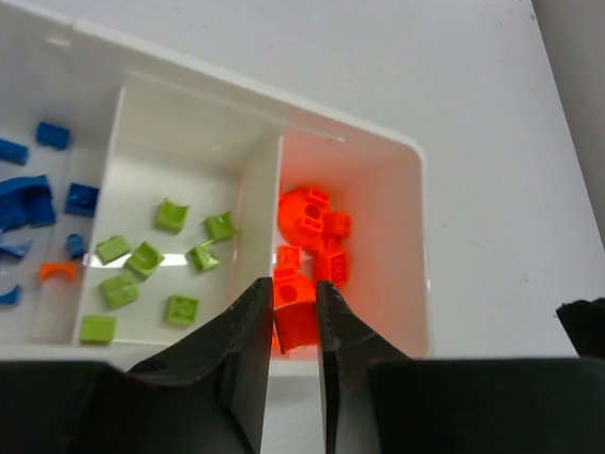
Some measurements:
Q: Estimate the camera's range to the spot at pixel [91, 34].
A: 186mm
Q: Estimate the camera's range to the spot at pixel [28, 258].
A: 228mm
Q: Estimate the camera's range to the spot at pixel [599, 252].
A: 516mm
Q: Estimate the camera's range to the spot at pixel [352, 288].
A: 292mm
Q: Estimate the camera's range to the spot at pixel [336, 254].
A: 294mm
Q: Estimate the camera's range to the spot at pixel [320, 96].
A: 360mm
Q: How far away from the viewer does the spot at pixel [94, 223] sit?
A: 203mm
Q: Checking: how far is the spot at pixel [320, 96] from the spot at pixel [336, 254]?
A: 146mm
